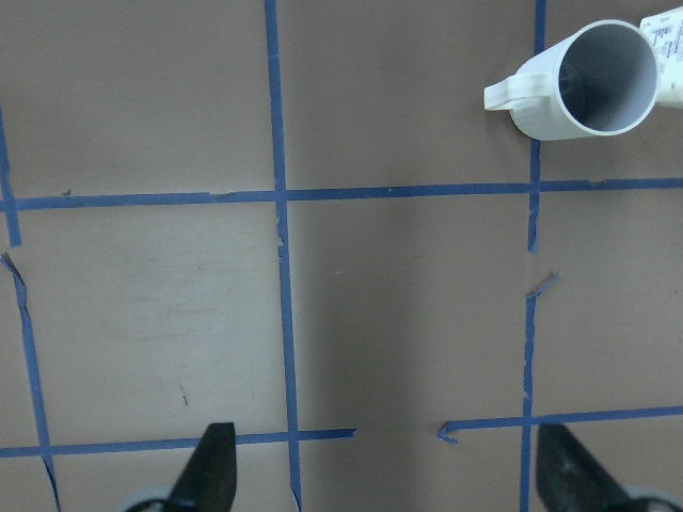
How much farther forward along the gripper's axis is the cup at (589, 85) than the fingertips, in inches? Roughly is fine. 12
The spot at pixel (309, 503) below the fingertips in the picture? yes
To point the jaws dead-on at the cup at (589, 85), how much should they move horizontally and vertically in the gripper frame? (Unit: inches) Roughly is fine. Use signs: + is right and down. [8, -7]
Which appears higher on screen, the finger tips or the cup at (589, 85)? the cup at (589, 85)
